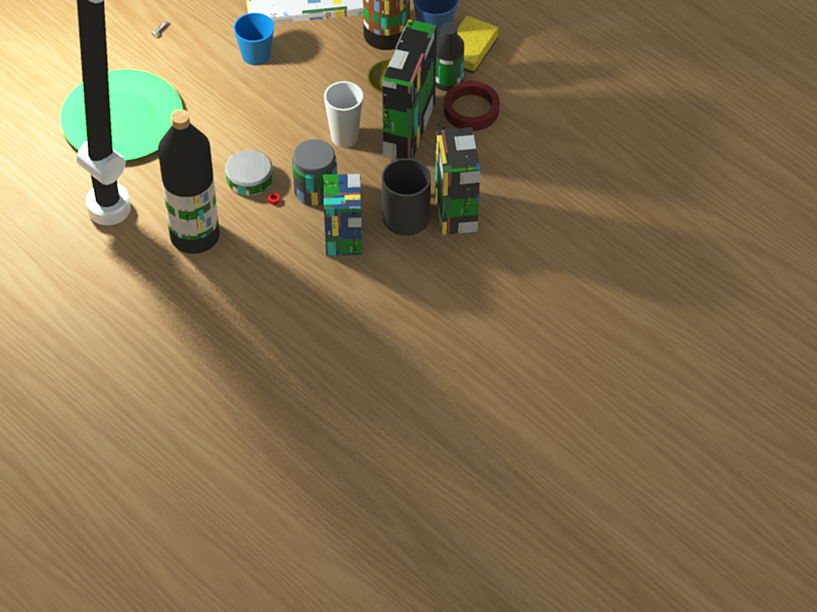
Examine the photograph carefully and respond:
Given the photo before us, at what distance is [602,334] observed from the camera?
3.596m

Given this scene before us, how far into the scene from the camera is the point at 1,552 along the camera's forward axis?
10.952 feet

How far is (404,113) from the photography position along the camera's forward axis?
146.41 inches

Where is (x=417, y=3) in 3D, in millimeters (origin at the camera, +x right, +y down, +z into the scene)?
(17, -568, 3974)

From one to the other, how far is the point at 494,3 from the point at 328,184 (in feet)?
2.130

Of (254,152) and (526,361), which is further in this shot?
(254,152)

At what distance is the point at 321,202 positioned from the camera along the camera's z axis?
3750mm

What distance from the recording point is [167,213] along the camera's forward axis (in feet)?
11.975

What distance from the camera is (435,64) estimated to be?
3.817m

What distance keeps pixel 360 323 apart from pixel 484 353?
0.720ft

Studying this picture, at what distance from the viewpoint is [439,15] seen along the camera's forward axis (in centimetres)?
392.1

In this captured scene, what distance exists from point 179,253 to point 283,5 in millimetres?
606

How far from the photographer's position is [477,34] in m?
3.971

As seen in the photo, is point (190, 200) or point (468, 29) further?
point (468, 29)

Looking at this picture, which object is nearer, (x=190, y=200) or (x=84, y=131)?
(x=190, y=200)

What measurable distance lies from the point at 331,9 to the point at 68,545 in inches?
48.33

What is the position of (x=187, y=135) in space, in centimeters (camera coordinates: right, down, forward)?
(-36.3, -28.1, 348.9)
